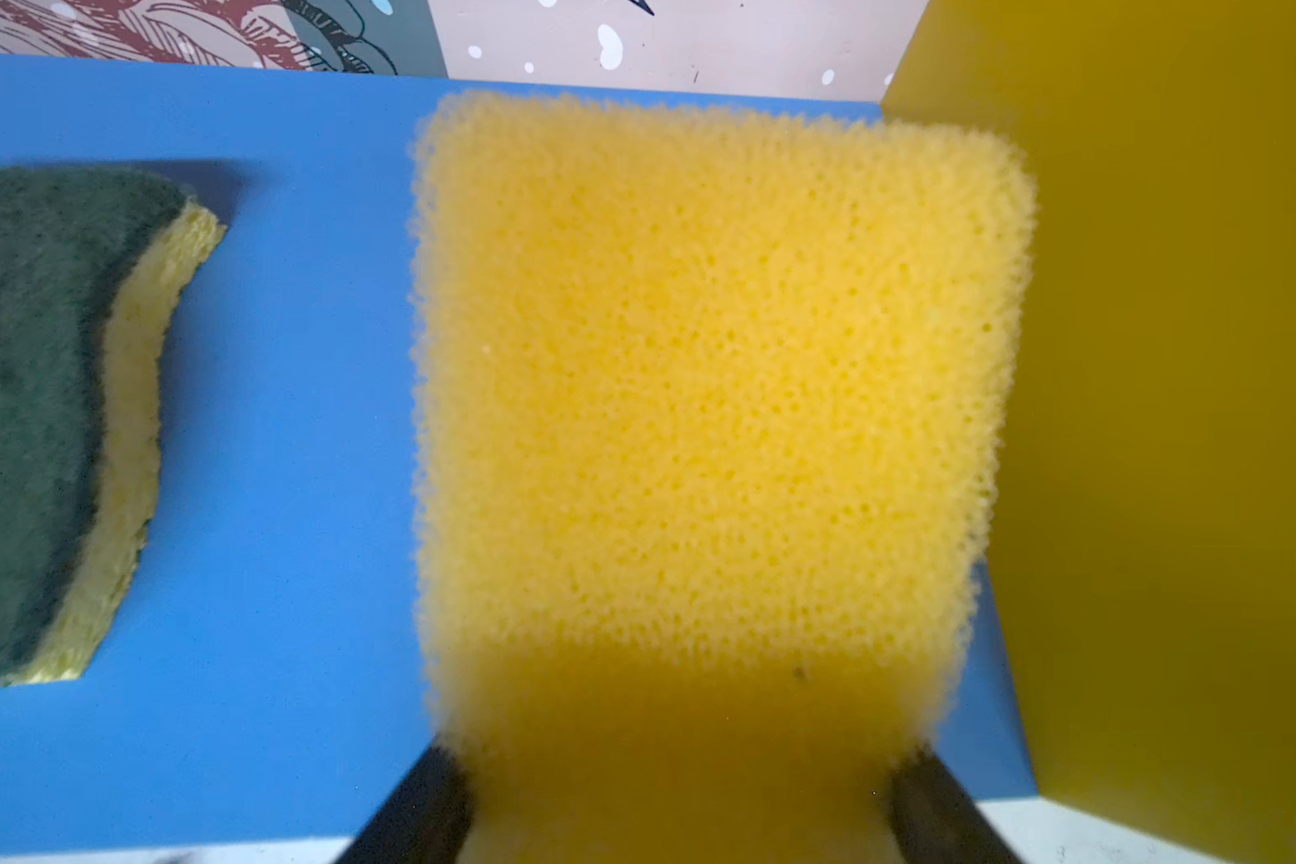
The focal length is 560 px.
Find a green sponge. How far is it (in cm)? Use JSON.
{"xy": [41, 267], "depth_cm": 12.8}
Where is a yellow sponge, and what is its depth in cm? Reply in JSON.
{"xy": [717, 299], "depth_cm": 5.8}
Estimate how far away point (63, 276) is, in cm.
12.7
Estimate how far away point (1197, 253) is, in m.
0.092
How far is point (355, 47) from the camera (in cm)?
37.2
